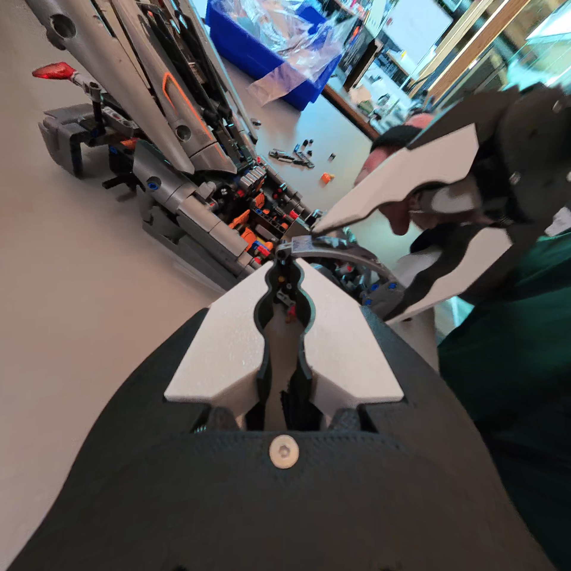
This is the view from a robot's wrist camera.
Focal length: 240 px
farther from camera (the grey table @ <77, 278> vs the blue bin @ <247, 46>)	The blue bin
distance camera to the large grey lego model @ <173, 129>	14.4 centimeters
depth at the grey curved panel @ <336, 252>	13.7 centimeters
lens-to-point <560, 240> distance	27.4 centimeters
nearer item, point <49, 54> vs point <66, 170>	Point <66, 170>
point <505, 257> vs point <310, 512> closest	Point <310, 512>
